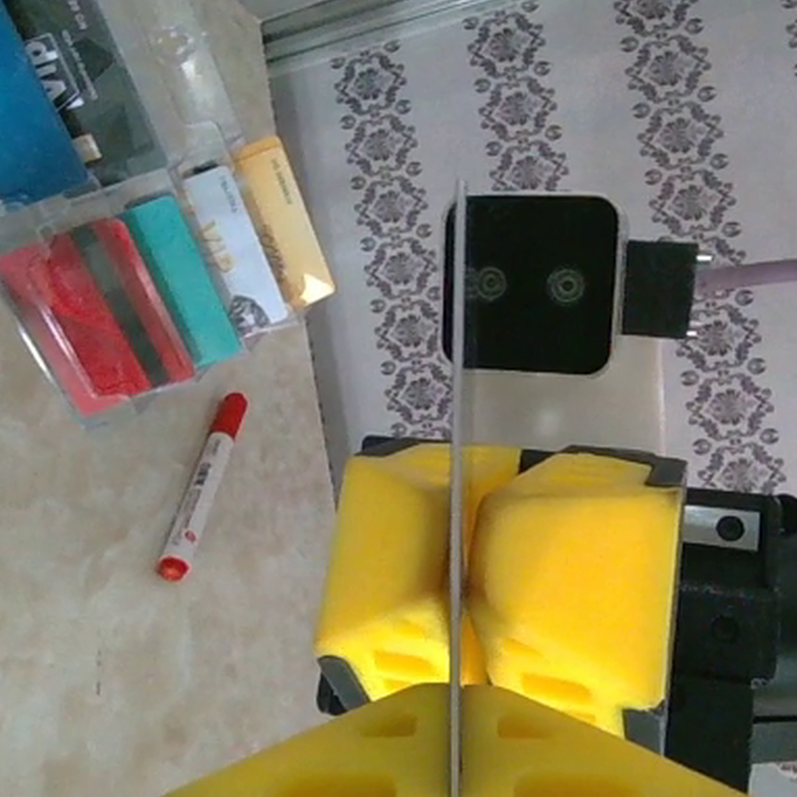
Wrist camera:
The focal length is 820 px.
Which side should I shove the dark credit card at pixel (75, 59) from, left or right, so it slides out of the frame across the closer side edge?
right
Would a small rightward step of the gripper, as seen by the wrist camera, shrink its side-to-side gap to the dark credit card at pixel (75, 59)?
no
